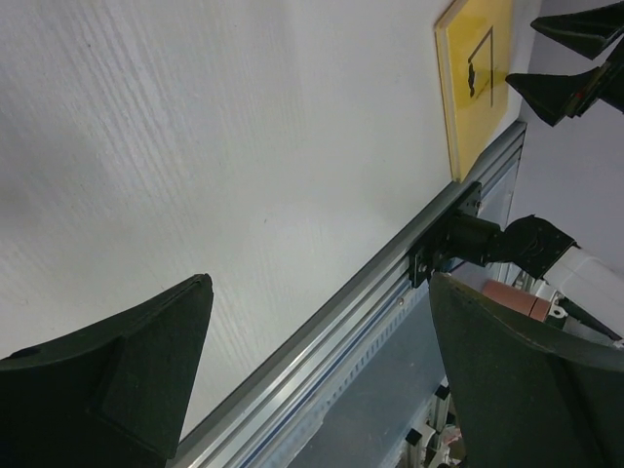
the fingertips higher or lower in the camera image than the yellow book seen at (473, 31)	Lower.
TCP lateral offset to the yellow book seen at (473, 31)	157 mm to the right.
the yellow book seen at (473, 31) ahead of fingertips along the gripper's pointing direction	330 mm.
